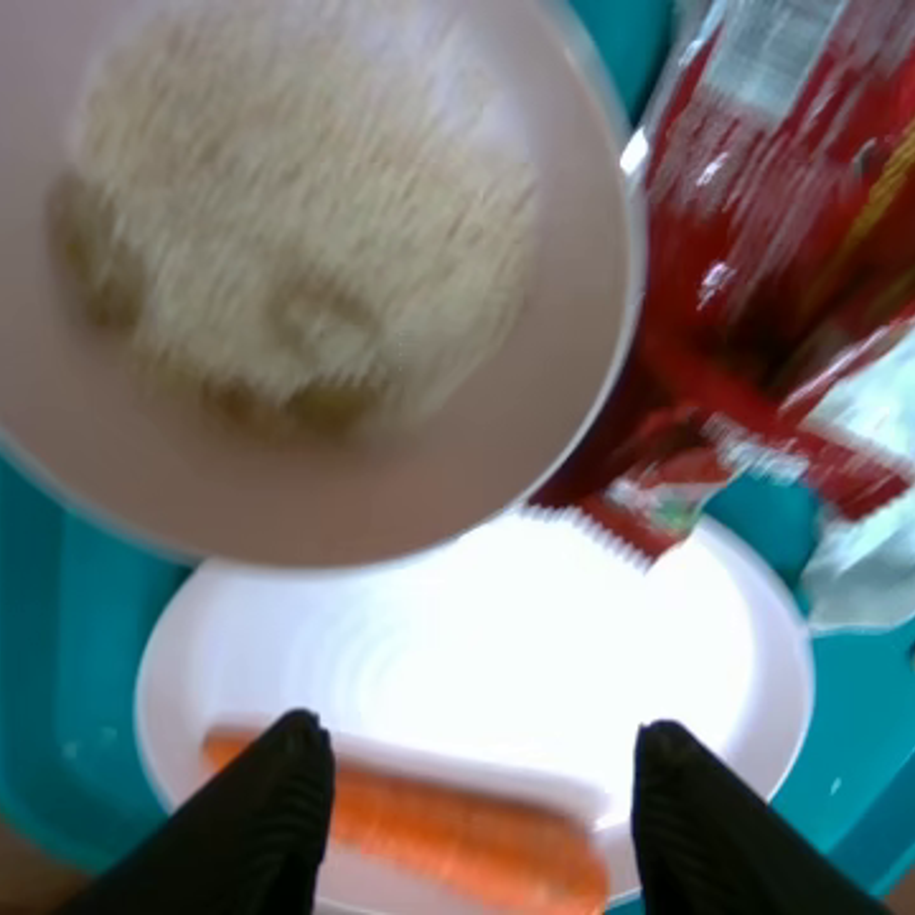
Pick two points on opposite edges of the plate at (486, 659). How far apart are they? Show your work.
True size ≈ 18.7 cm
Edges: (139, 689), (809, 716)
Size in pixels = √((809 − 139)² + (716 − 689)²) = 671 px
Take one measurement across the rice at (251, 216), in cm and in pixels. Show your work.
True size ≈ 9.3 cm
Edges: (57, 216), (535, 216)
Size in pixels = 535 − 57 = 478 px
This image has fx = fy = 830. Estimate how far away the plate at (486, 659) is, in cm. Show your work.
Depth = focal length × true size ÷ size in pixels = 830 × 18.7 ÷ 671 = 23.1 cm
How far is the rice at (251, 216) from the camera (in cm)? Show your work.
Depth = focal length × true size ÷ size in pixels = 830 × 9.3 ÷ 478 = 16.1 cm
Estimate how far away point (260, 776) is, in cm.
7.5
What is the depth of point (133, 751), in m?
0.261
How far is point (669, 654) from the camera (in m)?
0.240
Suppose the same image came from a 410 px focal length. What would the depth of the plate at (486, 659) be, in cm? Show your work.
Depth = focal length × true size ÷ size in pixels = 410 × 18.7 ÷ 671 = 11.4 cm
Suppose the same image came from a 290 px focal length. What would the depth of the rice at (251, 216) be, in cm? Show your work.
Depth = focal length × true size ÷ size in pixels = 290 × 9.3 ÷ 478 = 5.6 cm
